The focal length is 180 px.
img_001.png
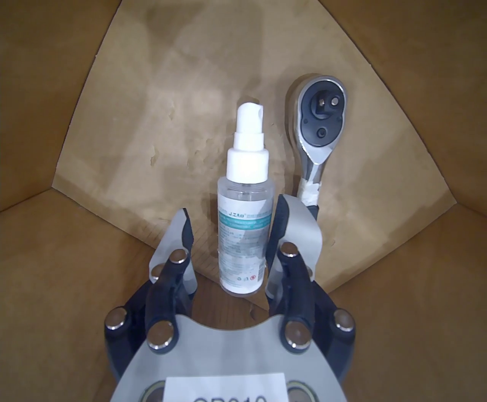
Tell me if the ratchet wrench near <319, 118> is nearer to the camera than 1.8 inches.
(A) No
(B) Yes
A
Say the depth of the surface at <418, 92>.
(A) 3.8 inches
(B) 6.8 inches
A
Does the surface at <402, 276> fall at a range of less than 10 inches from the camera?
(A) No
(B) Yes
B
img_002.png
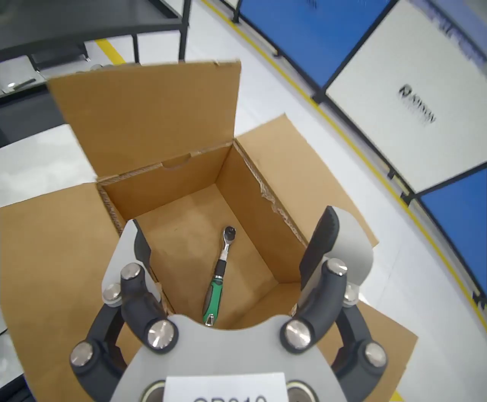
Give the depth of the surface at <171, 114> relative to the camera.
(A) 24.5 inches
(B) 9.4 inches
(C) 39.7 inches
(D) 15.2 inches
B
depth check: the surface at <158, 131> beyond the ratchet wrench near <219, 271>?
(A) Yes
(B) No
B
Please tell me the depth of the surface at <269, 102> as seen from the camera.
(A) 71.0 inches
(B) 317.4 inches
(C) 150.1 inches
A
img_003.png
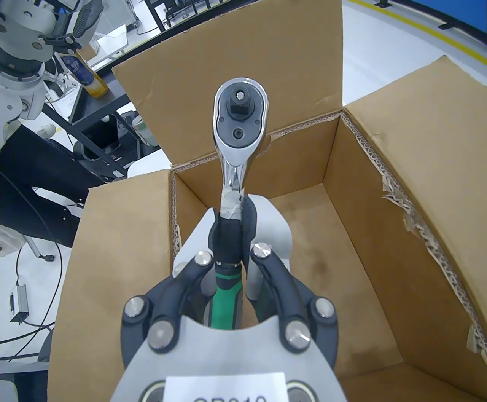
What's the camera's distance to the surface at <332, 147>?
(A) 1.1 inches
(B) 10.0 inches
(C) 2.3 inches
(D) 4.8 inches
B
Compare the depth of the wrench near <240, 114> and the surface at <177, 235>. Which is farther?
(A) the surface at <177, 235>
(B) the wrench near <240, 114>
A
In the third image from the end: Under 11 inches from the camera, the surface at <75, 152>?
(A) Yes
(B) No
A
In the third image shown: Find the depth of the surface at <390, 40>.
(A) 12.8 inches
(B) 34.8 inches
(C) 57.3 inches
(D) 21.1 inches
C
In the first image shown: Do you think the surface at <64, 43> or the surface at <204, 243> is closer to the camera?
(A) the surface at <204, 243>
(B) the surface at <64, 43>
B
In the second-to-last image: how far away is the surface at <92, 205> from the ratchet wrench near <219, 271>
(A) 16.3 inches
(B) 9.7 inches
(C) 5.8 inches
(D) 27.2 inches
B
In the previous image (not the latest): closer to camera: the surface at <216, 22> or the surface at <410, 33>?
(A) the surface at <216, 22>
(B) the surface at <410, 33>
B
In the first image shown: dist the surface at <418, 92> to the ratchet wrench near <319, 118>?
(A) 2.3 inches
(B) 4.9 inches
A
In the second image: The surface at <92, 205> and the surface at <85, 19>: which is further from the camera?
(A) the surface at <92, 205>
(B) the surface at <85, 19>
B
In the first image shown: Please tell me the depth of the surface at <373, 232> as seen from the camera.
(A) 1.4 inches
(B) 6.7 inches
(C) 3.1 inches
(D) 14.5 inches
B
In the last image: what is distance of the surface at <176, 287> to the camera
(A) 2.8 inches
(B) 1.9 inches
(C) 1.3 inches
A
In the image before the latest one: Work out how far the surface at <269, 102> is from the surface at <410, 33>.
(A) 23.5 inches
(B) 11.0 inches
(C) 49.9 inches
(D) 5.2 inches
C
